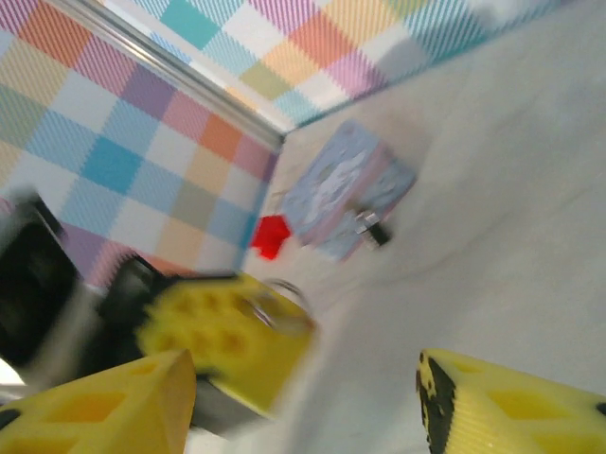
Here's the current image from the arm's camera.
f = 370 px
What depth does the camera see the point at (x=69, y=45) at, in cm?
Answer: Its depth is about 67.4 cm.
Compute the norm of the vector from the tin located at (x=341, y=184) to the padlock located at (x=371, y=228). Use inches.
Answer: approx 2.8 in
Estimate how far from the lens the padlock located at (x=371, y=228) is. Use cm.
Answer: I'd estimate 49.2 cm.
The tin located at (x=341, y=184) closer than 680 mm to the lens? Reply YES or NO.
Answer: YES
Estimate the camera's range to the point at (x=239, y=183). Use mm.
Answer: Roughly 870 mm.
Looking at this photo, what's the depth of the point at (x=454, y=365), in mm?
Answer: Maybe 79 mm.
